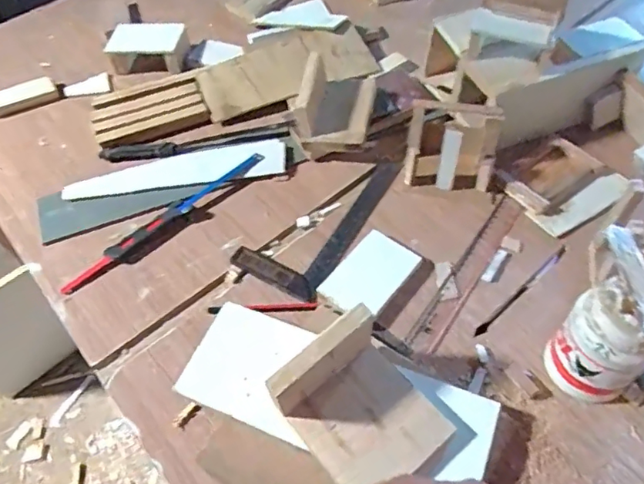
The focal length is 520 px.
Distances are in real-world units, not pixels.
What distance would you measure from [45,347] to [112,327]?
3.200ft

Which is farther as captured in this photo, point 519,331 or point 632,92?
point 632,92

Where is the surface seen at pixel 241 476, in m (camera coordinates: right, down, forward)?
(-0.074, 0.217, 0.481)

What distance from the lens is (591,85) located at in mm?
720

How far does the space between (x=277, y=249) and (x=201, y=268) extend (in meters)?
0.098

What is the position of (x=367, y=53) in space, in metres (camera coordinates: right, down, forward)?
(0.071, -0.298, 0.824)

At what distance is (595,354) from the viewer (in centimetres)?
45.8

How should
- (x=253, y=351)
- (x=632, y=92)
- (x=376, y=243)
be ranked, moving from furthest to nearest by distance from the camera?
1. (x=632, y=92)
2. (x=376, y=243)
3. (x=253, y=351)

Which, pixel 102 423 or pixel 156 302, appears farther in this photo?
pixel 102 423

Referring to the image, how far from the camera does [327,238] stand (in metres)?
0.666

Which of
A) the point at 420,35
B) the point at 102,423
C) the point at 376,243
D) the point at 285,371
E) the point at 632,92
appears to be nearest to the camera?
the point at 285,371

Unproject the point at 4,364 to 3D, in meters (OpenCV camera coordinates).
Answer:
(-0.874, 0.338, 1.432)

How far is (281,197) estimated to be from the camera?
71.3 centimetres

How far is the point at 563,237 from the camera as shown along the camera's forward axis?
64.4 cm

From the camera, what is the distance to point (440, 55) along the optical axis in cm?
77.8

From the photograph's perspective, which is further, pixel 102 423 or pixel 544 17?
pixel 102 423

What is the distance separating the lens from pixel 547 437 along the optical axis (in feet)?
1.671

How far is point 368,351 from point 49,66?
0.805 m

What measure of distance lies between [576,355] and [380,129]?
40.6 cm

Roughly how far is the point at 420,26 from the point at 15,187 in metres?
0.706

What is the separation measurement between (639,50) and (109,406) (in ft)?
4.420

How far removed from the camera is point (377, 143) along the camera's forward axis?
0.743 m

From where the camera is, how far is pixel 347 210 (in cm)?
69.3
